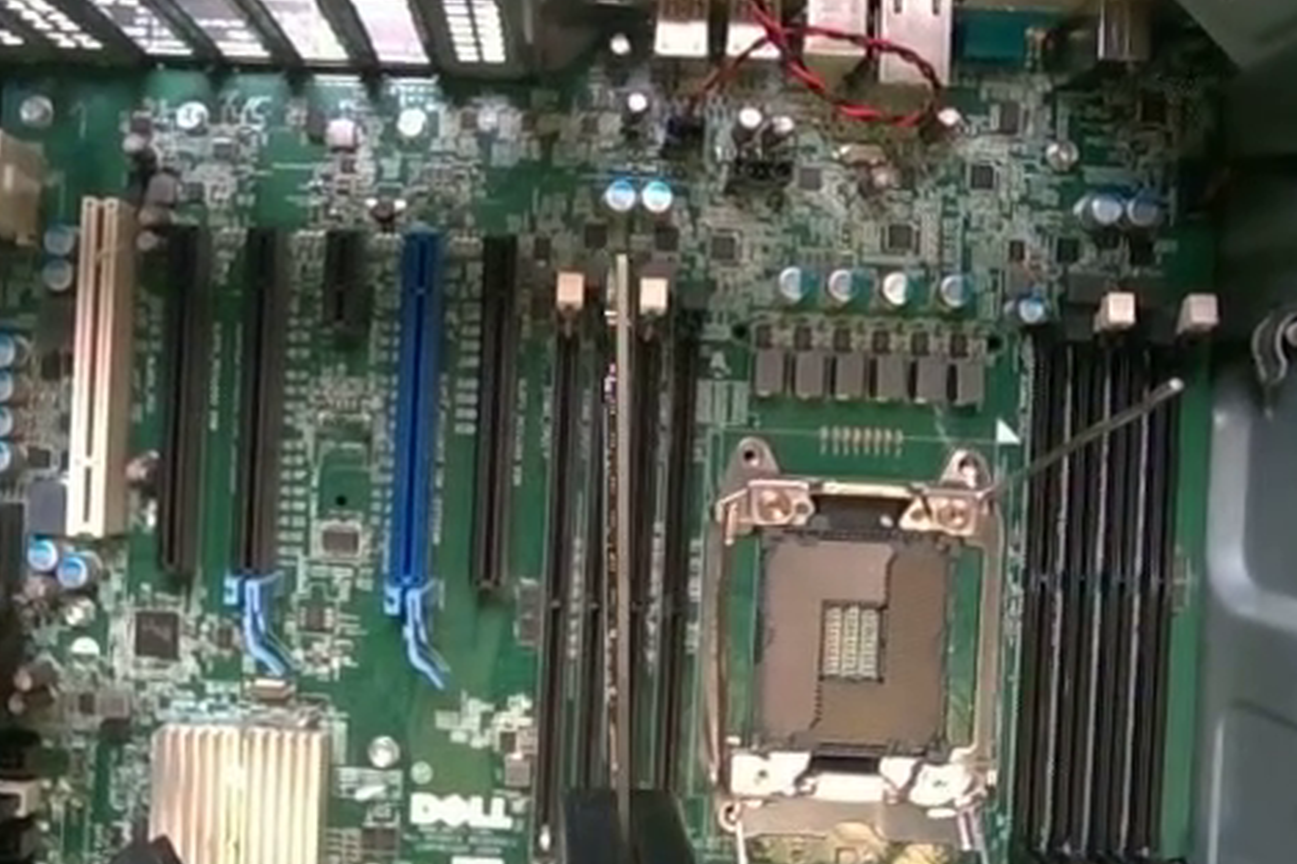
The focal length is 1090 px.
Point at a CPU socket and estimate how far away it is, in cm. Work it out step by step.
Location: (856, 636)
Edge pixels: (843, 820), (860, 481)
Size in pixels = √((860 − 843)² + (820 − 481)²) = 339 px
Real size ≈ 8.7 cm
Distance from the camera = focal length × real size / size in pixels = 1090 × 8.7 / 339 = 28.0 cm
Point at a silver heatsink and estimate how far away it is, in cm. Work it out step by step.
Location: (241, 801)
Edge pixels: (150, 807), (323, 814)
Size in pixels = √((323 − 150)² + (814 − 807)²) = 173 px
Real size ≈ 4.4 cm
Distance from the camera = focal length × real size / size in pixels = 1090 × 4.4 / 173 = 27.7 cm
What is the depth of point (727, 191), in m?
0.286
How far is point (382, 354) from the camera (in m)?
0.287
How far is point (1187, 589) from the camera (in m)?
0.281
